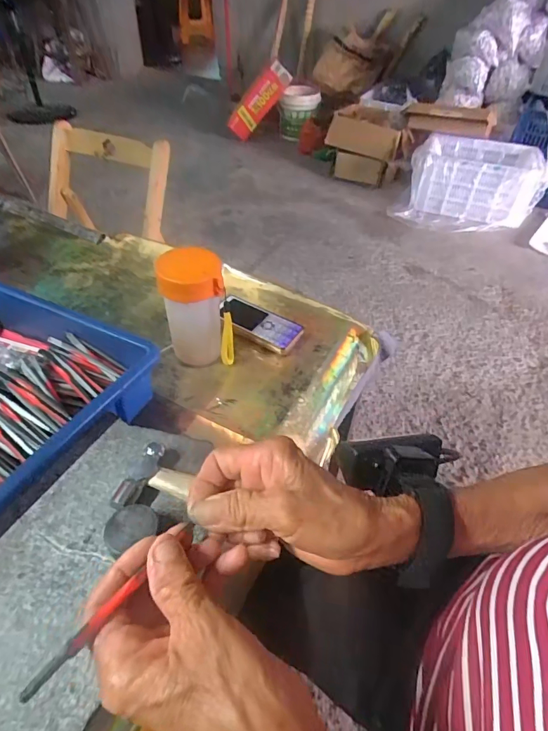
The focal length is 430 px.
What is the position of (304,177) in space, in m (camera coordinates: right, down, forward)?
(0.156, -0.973, 2.241)

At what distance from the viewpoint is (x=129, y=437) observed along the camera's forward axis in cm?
39.0

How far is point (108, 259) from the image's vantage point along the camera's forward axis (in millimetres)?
687

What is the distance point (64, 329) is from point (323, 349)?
313mm

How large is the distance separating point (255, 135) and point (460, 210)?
1338 millimetres

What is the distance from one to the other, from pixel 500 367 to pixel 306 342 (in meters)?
1.00

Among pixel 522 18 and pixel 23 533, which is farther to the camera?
pixel 522 18

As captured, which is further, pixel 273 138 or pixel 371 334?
pixel 273 138

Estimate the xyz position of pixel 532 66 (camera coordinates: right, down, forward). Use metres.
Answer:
(1.150, -1.331, 1.920)

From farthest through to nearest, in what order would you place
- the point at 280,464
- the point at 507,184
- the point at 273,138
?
1. the point at 273,138
2. the point at 507,184
3. the point at 280,464

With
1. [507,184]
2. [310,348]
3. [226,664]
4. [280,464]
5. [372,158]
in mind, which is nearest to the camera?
[226,664]

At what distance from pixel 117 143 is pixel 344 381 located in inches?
36.46

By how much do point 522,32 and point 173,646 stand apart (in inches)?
100.19

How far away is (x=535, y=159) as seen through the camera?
188.4 centimetres

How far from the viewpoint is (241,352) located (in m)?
0.56

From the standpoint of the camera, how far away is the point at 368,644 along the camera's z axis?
1.432ft

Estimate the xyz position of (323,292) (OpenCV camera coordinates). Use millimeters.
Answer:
(183, -266, 1583)

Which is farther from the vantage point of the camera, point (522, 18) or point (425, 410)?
point (522, 18)

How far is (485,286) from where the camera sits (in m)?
1.65

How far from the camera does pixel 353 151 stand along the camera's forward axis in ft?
7.28

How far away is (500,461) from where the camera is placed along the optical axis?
1.10m

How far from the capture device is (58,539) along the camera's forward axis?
0.32m

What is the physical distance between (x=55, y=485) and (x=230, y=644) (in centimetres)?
23.6
